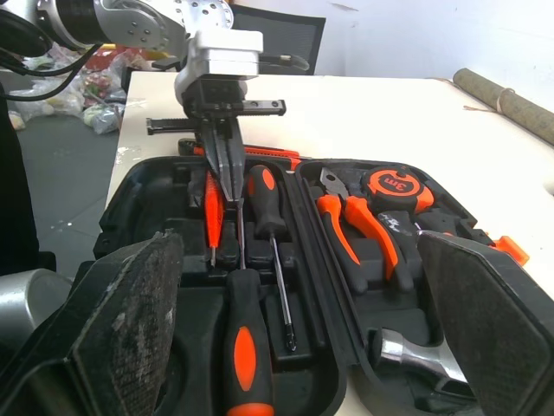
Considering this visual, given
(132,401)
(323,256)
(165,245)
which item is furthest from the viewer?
(323,256)

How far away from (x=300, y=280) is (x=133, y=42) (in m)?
0.258

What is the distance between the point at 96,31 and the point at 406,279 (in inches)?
13.03

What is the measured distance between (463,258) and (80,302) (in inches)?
3.12

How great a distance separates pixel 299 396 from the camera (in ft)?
0.578

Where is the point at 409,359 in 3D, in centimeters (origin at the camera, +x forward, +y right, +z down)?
(18.4, 7.2, 8.2)

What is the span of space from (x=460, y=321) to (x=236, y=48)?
0.731 ft

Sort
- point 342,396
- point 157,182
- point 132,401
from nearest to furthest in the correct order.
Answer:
1. point 132,401
2. point 342,396
3. point 157,182

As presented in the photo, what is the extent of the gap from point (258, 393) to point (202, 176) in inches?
7.50

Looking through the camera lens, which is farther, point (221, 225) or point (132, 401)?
point (221, 225)

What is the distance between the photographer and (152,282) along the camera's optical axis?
75 mm

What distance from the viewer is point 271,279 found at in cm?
22.9

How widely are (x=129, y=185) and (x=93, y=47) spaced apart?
0.159 meters

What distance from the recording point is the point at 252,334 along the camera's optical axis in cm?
18.3

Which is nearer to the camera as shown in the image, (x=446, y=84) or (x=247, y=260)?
(x=247, y=260)

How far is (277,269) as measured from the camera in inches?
9.02

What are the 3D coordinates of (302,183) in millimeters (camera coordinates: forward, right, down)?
(302, 22, -22)

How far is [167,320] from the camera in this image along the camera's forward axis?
82 mm

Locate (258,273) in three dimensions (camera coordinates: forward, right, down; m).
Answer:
(0.218, -0.012, 0.042)

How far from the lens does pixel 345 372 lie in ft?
0.552

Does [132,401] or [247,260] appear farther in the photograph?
[247,260]

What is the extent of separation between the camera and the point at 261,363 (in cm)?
17.1

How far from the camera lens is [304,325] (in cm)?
20.2
